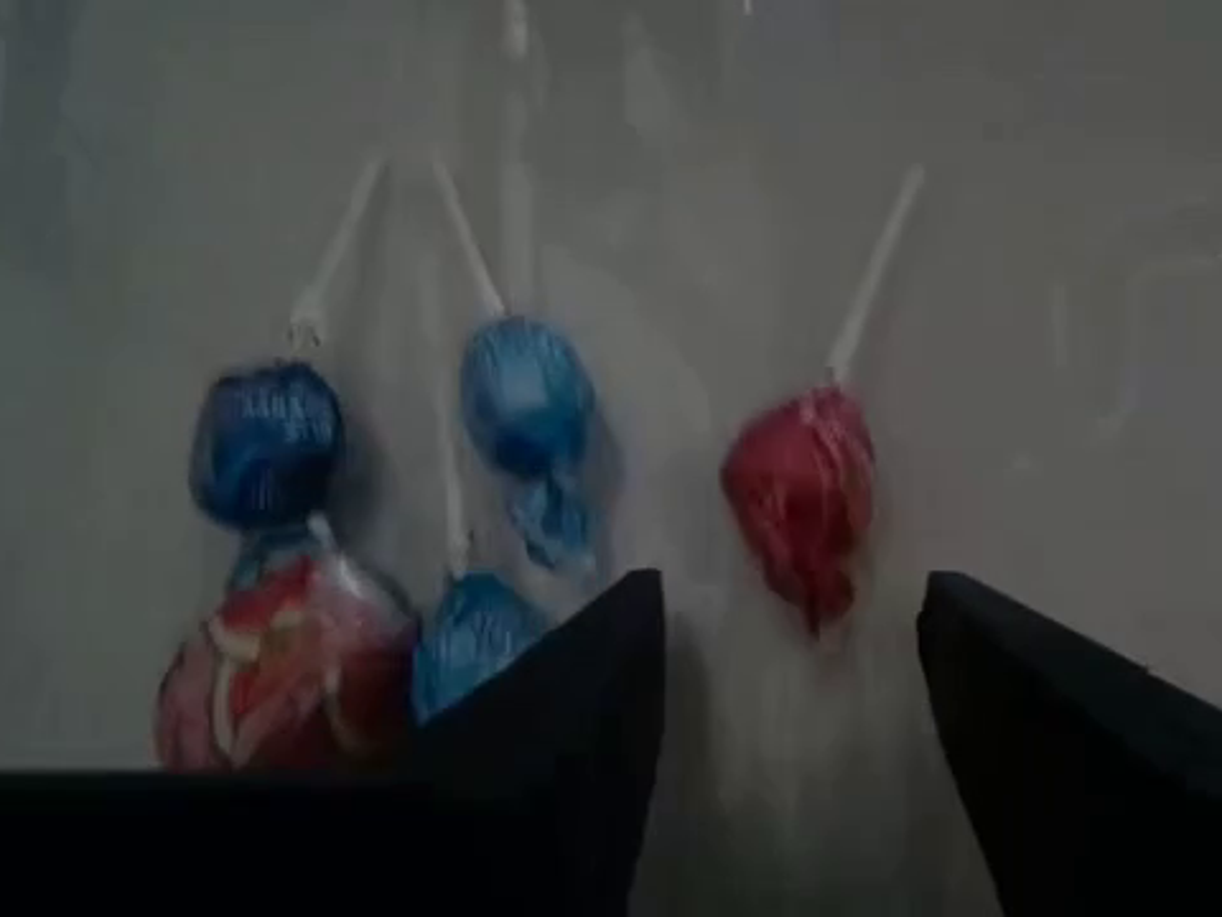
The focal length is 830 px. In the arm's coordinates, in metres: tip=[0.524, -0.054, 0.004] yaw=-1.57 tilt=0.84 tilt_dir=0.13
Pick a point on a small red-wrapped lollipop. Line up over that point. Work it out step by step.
Small red-wrapped lollipop: at (800, 500)
Where the gripper would land: (807, 602)
Error right in the image ≈ 0.001 m
Error up in the image ≈ 0.009 m
Image right, in the arm's axes = (cos(yaw), sin(yaw)) = (cos(-1.57), sin(-1.57)) = (0.001, -1.000)
Image up, in the arm's axes = (-sin(yaw), cos(yaw)) = (1.000, 0.001)
Move = error right × image right + error up × image up = 0.001 × (0.001, -1.000) + 0.009 × (1.000, 0.001) = (0.009, -0.001) m
Goal = tip + move = (0.524, -0.054) + (0.009, -0.001) = (0.533, -0.055) m
Distance to move = √(0.009² + (-0.001)²) = 0.009 m
Lined up to begin with (within 0.02 m)? 0.009 < 0.02, so yes
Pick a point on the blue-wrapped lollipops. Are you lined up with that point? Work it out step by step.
Blue-wrapped lollipops: at (528, 408)
Where the gripper would land: (807, 602)
Error right in the image ≈ -0.036 m
Error up in the image ≈ 0.025 m
Image right, in the arm's axes = (cos(yaw), sin(yaw)) = (cos(-1.57), sin(-1.57)) = (0.001, -1.000)
Image up, in the arm's axes = (-sin(yaw), cos(yaw)) = (1.000, 0.001)
Move = error right × image right + error up × image up = -0.036 × (0.001, -1.000) + 0.025 × (1.000, 0.001) = (0.025, 0.036) m
Goal = tip + move = (0.524, -0.054) + (0.025, 0.036) = (0.549, -0.018) m
Distance to move = √(0.025² + 0.036²) = 0.044 m
Lined up (within 0.02 m)? 0.044 ≥ 0.02, so no
